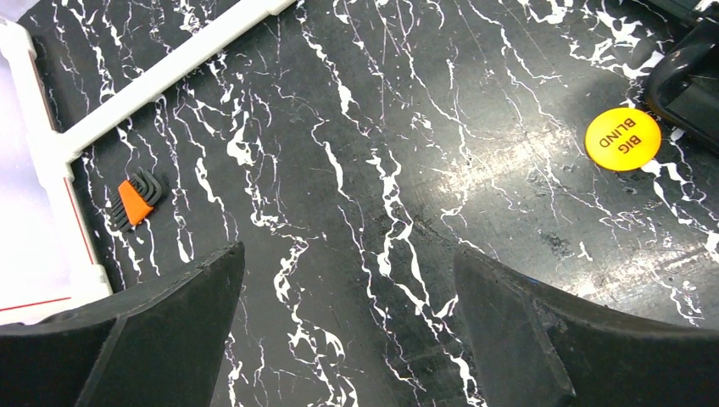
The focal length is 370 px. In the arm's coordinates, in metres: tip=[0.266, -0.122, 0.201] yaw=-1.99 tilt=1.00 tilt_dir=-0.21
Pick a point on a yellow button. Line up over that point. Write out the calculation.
Yellow button: pixel (622, 140)
Spot straight below the gripper: (413, 245)
Gap right in the picture ≈ 0.162 m
Gap up in the picture ≈ 0.081 m
Picture right, in the arm's axes = (cos(yaw), sin(yaw)) = (cos(-1.99), sin(-1.99)) = (-0.407, -0.913)
Picture up, in the arm's axes = (-sin(yaw), cos(yaw)) = (0.913, -0.407)
Move = gap right × picture right + gap up × picture up = 0.162 × (-0.407, -0.913) + 0.081 × (0.913, -0.407) = (0.008, -0.181) m
Target = tip + move = (0.266, -0.122) + (0.008, -0.181) = (0.274, -0.303) m
Length of the move = √(0.008² + (-0.181)²) = 0.181 m
Lined up to begin with (within 0.02 m)? 0.181 ≥ 0.02, so no
